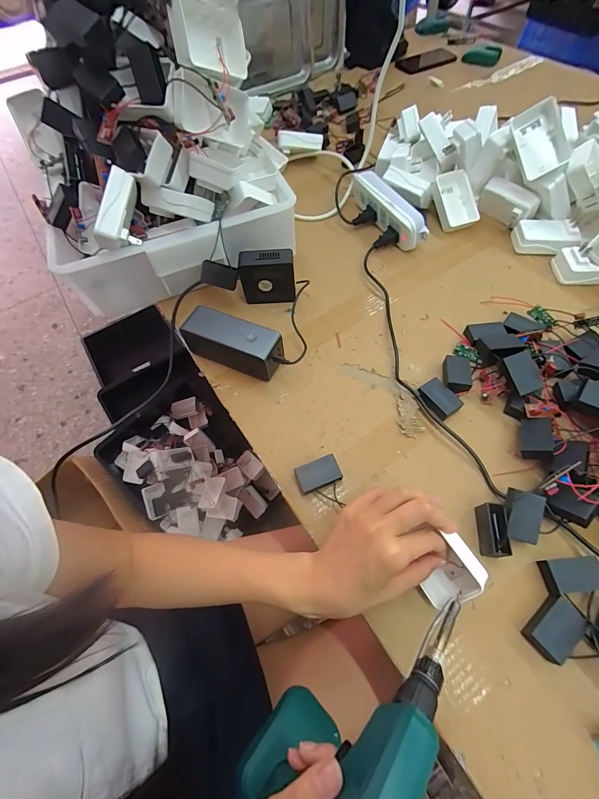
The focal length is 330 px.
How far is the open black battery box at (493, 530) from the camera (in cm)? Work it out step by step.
Opposite edges: (488, 502), (496, 557)
Actual size ≈ 5.6 cm
Size in pixels = √((496 - 488)² + (557 - 502)²) = 56 px
Distance from the camera = focal length · actual size / size in pixels = 330 · 5.6 / 56 = 33.0 cm
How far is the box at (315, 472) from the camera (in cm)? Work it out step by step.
Opposite edges: (296, 483), (338, 465)
Actual size ≈ 5.1 cm
Size in pixels = √((338 - 296)² + (483 - 465)²) = 46 px
Distance from the camera = focal length · actual size / size in pixels = 330 · 5.1 / 46 = 36.6 cm
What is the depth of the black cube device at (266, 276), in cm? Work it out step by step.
Opposite edges: (238, 276), (294, 276)
Actual size ≈ 8.2 cm
Size in pixels = 294 - 238 = 56 px
Distance from the camera = focal length · actual size / size in pixels = 330 · 8.2 / 56 = 48.3 cm
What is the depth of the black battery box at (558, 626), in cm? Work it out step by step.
Opposite edges: (575, 605), (538, 652)
Actual size ≈ 5.3 cm
Size in pixels = √((575 - 538)² + (652 - 605)²) = 60 px
Distance from the camera = focal length · actual size / size in pixels = 330 · 5.3 / 60 = 29.1 cm
